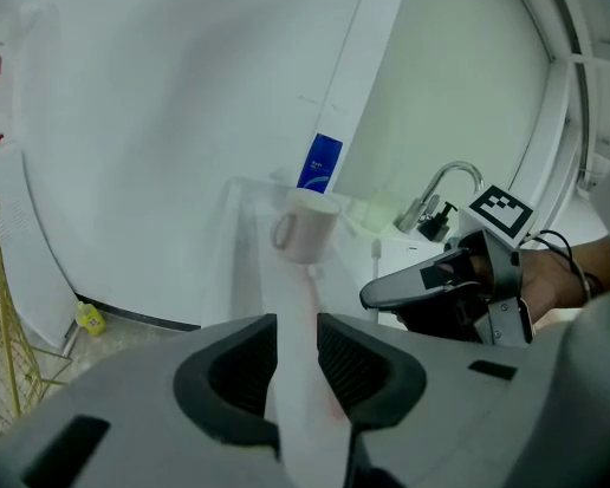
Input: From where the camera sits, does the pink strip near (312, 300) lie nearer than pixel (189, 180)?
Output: yes
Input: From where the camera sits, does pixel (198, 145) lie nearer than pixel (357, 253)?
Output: yes
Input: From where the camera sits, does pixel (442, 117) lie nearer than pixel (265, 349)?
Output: no
